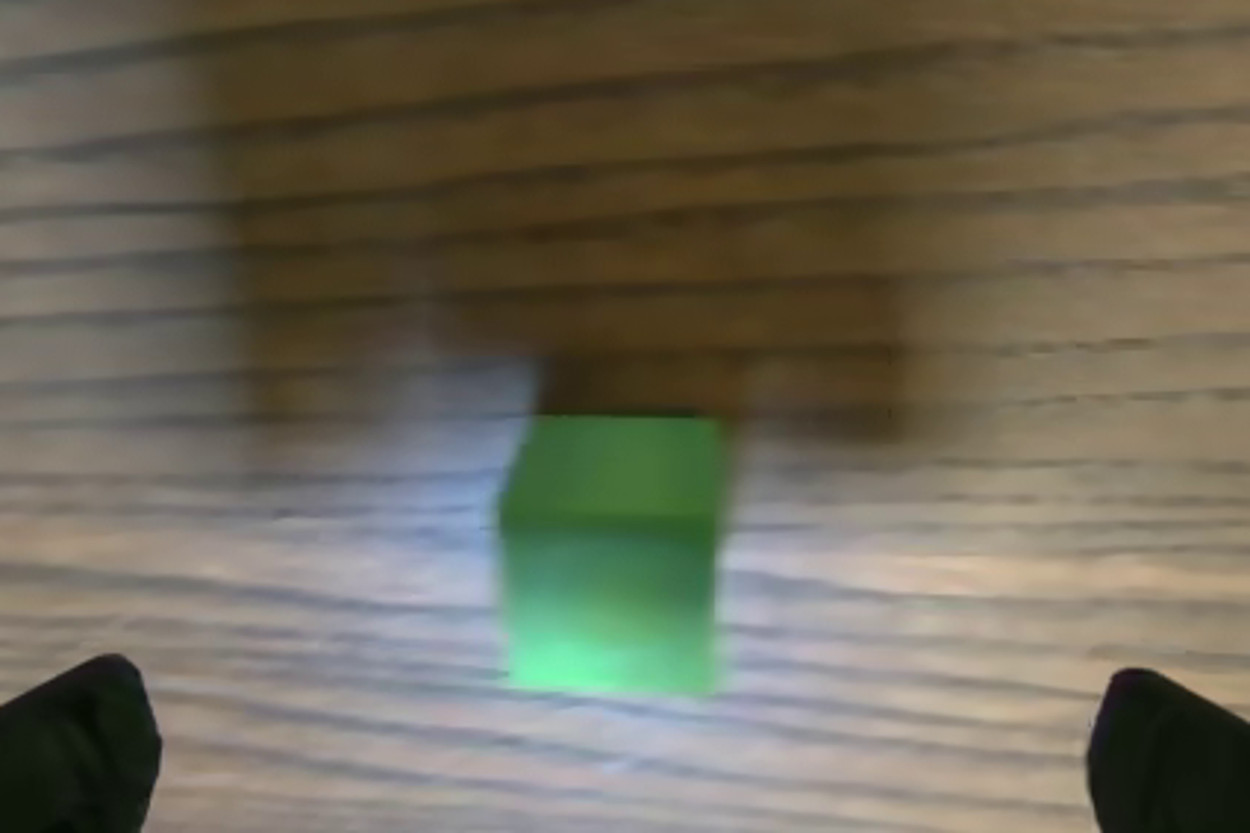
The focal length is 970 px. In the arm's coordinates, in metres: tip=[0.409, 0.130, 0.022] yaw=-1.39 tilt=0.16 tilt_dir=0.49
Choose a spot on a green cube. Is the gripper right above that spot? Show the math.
Green cube: at (616, 554)
Going straight down, the gripper lands at: (628, 622)
Gap right in the image ≈ -0.001 m
Gap up in the image ≈ 0.010 m
Image right, in the arm's axes = (cos(yaw), sin(yaw)) = (cos(-1.39), sin(-1.39)) = (0.180, -0.984)
Image up, in the arm's axes = (-sin(yaw), cos(yaw)) = (0.984, 0.180)
Move = gap right × image right + gap up × image up = -0.001 × (0.180, -0.984) + 0.010 × (0.984, 0.180) = (0.010, 0.003) m
Target = tip + move = (0.409, 0.130) + (0.010, 0.003) = (0.419, 0.133) m
Distance to move = √(0.010² + 0.003²) = 0.010 m
Lined up (within 0.02 m)? 0.010 < 0.02, so yes
